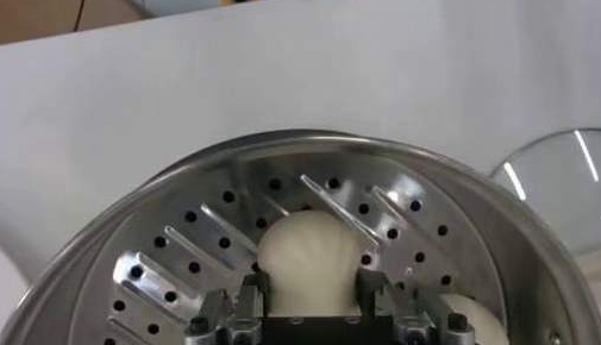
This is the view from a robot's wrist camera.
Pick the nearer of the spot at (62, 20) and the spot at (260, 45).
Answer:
spot at (260, 45)
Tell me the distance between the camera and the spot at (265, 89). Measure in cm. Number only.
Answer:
37.0
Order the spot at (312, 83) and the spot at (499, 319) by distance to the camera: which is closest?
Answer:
spot at (499, 319)
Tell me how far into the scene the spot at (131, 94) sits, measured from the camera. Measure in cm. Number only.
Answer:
35.5
